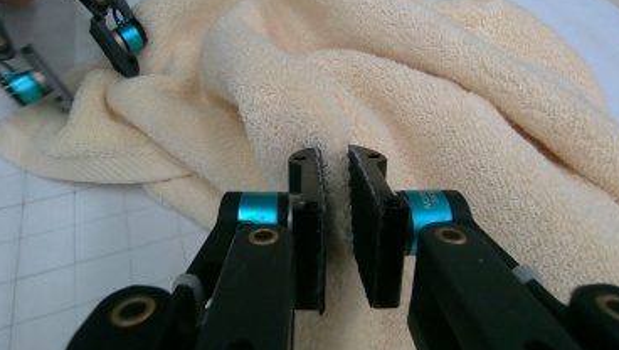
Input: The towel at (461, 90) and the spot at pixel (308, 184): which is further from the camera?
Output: the towel at (461, 90)
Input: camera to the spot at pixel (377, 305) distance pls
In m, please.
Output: 0.085 m
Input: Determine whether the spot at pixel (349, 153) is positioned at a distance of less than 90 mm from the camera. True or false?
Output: false
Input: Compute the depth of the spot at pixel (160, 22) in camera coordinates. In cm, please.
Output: 20.7 cm
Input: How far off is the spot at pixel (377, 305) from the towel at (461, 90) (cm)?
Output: 10.6 cm
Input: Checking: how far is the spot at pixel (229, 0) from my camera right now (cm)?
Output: 20.9 cm
